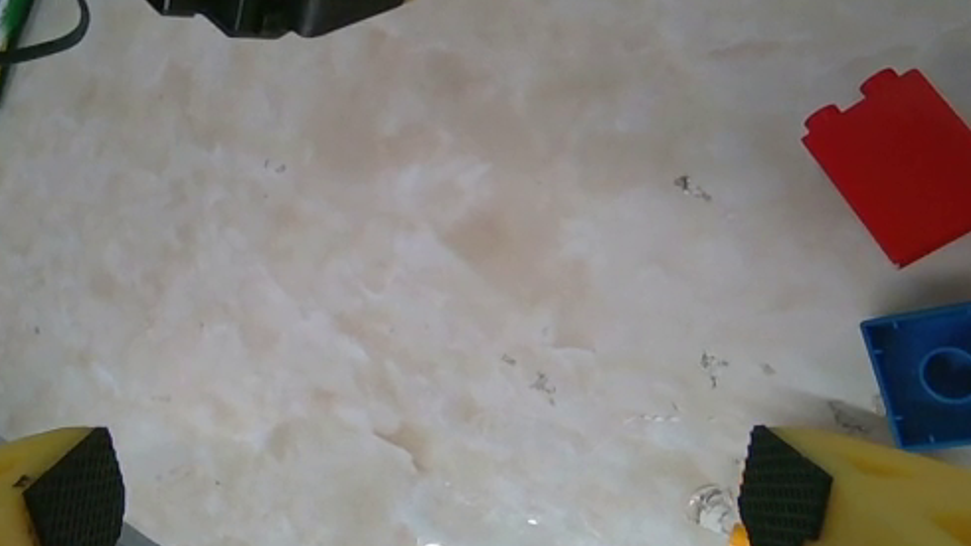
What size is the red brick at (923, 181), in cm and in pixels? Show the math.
True span ≈ 4.1 cm
Endpoints: (861, 97), (964, 237)
Apparent span = √((964 − 861)² + (237 − 97)²) = 174 px
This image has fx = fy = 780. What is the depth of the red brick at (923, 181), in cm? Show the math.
Distance = focal length × true span ÷ apparent span = 780 × 4.1 ÷ 174 = 18.4 cm
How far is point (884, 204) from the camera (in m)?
0.190
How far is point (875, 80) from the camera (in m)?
0.198
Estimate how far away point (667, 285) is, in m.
0.246
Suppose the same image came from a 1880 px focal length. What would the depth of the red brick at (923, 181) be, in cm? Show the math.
Distance = focal length × true span ÷ apparent span = 1880 × 4.1 ÷ 174 = 44.3 cm
